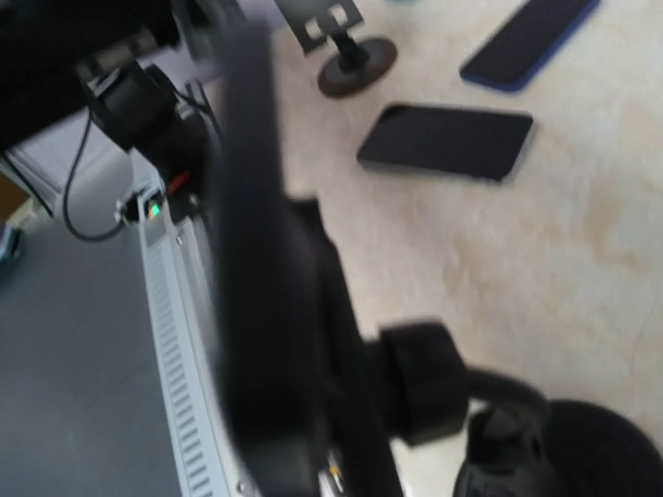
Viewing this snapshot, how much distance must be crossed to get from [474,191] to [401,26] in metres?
0.276

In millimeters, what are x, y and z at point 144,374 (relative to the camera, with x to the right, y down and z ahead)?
(-161, 111, 447)

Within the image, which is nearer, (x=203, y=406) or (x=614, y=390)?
(x=614, y=390)

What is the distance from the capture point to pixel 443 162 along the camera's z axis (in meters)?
0.405

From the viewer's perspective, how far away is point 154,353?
45.5 centimetres

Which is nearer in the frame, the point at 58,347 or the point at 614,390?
the point at 614,390

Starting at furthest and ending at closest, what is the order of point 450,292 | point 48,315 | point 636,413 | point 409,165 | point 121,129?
1. point 48,315
2. point 121,129
3. point 409,165
4. point 450,292
5. point 636,413

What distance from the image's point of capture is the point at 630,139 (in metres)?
0.338

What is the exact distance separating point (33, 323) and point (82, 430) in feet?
0.713

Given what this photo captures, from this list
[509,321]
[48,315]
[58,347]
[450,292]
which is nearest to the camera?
[509,321]

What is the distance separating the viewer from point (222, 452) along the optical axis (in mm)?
359

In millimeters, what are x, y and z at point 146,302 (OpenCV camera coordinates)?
(-177, 53, 503)

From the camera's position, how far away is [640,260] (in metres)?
0.290

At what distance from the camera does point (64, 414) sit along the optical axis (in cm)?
47.4

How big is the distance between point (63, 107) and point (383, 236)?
0.848 feet

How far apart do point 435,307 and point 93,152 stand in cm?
63.9

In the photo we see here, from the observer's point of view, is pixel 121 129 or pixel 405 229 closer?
pixel 405 229

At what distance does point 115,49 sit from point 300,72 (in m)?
0.424

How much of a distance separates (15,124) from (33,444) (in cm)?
41.2

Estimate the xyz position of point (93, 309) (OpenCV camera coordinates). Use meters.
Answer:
(-0.254, 0.065, 0.546)

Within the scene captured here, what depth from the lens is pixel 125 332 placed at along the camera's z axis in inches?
19.44

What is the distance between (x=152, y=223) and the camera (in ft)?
1.905

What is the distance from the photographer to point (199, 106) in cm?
67.8
